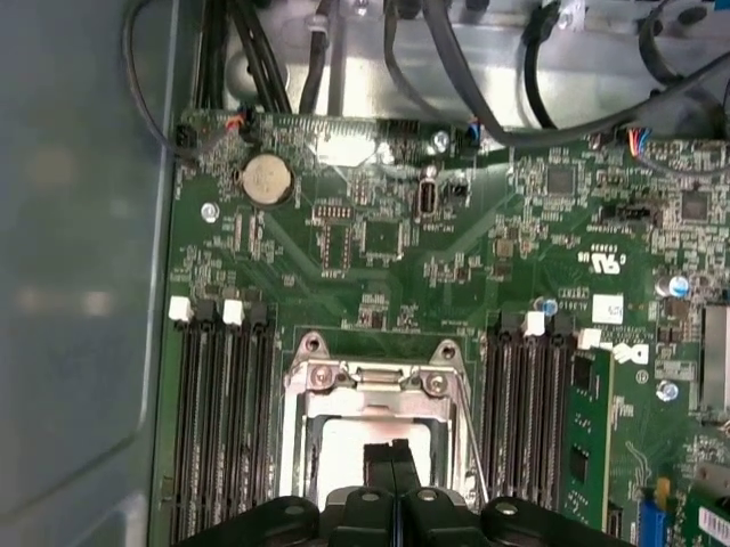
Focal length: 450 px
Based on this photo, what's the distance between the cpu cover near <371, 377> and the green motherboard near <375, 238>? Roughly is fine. approximately 57 mm
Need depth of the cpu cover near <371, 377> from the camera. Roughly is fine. approximately 181 mm
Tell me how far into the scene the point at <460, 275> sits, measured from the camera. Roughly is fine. approximately 189 mm
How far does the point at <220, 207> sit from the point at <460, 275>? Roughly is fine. approximately 104 mm
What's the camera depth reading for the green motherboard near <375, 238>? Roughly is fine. approximately 189 mm
